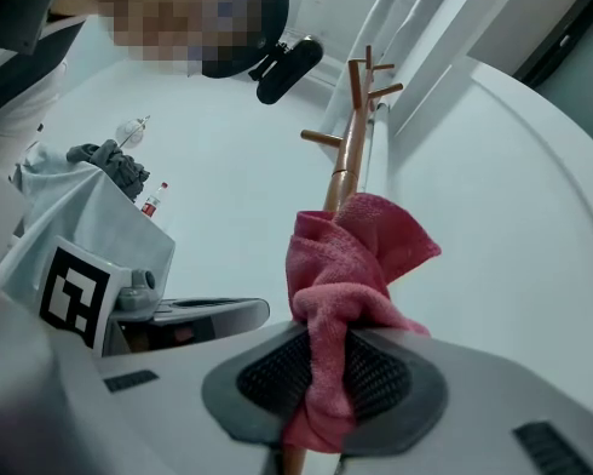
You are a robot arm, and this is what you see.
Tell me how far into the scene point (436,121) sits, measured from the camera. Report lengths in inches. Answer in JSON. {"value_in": 25.1}
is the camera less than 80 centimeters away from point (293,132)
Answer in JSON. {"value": false}
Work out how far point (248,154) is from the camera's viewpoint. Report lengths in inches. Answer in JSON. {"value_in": 46.3}
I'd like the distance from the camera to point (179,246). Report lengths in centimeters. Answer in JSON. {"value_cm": 87.5}
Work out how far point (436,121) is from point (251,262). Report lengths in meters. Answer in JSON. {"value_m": 1.162}
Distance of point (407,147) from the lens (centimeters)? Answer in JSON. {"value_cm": 85.8}
